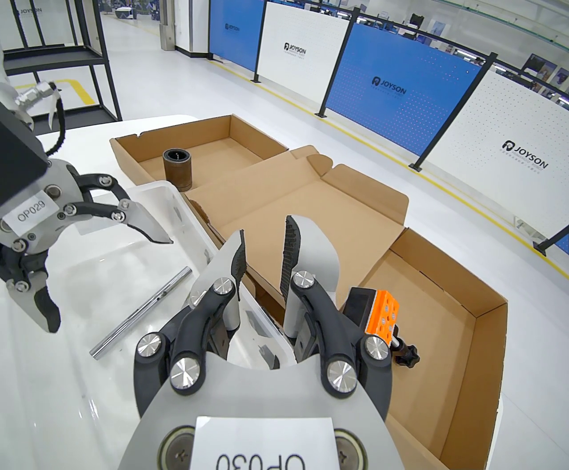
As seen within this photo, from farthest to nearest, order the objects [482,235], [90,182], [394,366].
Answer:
[482,235] → [394,366] → [90,182]

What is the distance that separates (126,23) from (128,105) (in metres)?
4.06

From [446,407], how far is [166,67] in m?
4.13

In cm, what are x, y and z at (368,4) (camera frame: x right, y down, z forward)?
(136.4, -314.7, 265.5)

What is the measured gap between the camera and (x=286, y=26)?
253.5 centimetres

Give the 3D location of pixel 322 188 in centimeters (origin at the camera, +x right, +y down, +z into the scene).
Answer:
(10.9, -9.4, 46.1)

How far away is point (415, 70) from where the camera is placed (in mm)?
1897

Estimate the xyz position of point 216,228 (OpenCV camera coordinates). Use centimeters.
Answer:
(-8.4, -0.7, 33.5)

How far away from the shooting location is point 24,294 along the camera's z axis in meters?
0.16

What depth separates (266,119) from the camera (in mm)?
2362

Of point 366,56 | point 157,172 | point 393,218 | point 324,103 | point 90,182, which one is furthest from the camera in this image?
point 324,103

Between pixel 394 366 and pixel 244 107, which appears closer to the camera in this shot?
pixel 394 366

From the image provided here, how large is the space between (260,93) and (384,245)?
316.0 cm

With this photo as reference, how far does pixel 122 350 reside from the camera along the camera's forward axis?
0.833ft

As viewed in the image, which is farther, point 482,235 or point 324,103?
point 324,103

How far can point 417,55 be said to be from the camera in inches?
72.42

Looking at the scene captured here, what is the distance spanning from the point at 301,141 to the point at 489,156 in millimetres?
1747

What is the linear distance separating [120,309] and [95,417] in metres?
0.12

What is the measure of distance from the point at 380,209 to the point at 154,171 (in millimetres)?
480

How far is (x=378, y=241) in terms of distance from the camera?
36.9cm

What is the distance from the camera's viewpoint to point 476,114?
1.73m

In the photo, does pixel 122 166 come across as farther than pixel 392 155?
No

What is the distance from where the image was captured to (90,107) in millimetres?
1346
